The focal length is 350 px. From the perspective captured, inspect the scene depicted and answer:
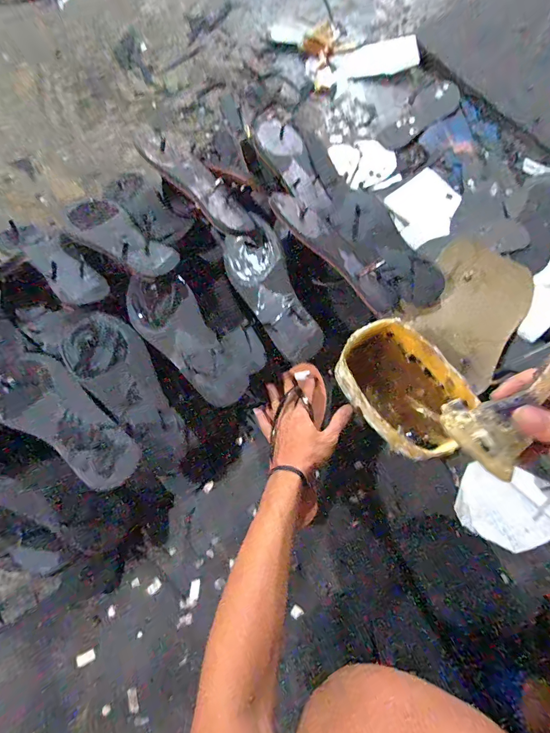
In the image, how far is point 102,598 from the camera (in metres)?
0.488

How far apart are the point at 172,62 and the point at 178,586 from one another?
1.138 metres

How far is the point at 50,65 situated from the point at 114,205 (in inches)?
24.76

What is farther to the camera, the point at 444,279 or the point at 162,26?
the point at 162,26

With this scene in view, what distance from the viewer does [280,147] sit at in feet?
2.093

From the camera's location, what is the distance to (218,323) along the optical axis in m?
0.539

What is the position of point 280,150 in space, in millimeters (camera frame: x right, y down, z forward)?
(9, -397, 636)

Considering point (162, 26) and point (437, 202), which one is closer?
point (437, 202)

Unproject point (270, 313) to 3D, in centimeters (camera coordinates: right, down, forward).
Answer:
(-0.7, -8.2, 53.6)

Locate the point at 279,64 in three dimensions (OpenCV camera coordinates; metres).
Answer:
(0.010, -0.720, 0.826)

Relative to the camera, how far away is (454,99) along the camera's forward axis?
0.759 meters

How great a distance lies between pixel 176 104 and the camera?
2.703 feet

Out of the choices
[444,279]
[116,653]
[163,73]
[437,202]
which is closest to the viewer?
[116,653]

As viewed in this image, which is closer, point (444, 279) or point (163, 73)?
point (444, 279)

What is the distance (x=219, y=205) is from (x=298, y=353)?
0.810 ft

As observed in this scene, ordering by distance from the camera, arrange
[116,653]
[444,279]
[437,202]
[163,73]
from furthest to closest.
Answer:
1. [163,73]
2. [437,202]
3. [444,279]
4. [116,653]

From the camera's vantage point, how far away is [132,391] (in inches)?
19.16

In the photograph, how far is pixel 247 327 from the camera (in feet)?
1.783

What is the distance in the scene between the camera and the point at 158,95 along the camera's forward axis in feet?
2.745

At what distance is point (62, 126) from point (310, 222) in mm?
685

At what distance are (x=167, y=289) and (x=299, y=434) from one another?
0.293 meters

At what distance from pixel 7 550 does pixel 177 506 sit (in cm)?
23.8

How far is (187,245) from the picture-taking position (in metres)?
0.544
